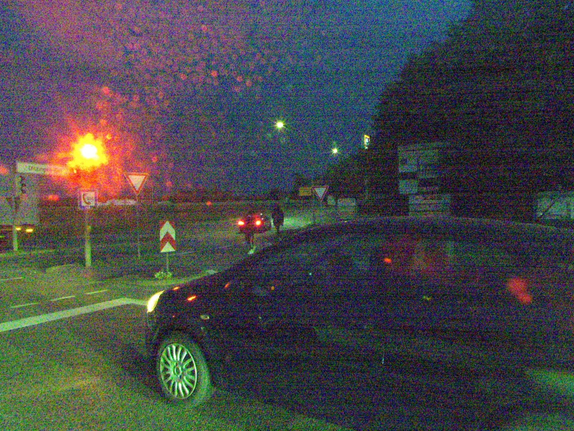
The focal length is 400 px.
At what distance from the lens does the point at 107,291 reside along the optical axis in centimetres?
825

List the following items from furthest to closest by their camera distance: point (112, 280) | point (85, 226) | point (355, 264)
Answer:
point (85, 226) > point (112, 280) > point (355, 264)

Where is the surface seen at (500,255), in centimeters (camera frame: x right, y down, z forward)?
(117, 21, 217)

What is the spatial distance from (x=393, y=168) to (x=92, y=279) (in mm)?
21467

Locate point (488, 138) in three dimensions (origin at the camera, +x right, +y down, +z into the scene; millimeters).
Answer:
(11210, -4107, 21989)

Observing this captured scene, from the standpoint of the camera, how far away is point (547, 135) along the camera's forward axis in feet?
69.0

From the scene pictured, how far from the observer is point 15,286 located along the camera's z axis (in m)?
8.91

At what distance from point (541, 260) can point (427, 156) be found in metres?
24.2

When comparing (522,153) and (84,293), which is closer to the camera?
(84,293)

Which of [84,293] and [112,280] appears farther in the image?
[112,280]

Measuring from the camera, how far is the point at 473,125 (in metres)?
21.4

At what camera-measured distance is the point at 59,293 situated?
26.2ft

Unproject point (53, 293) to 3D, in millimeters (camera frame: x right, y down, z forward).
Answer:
(-4641, 1496, 7895)

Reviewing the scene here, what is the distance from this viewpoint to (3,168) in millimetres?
20576

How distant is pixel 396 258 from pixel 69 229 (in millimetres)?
34969

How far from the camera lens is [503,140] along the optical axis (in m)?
18.5

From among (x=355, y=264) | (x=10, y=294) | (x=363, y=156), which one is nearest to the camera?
(x=355, y=264)

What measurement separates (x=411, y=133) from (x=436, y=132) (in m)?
1.55

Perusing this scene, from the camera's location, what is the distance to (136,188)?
13.6 m

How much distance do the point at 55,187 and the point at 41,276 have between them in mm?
2615

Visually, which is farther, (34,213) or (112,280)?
(34,213)

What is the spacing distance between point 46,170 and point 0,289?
11323 mm

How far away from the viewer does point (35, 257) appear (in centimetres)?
1525
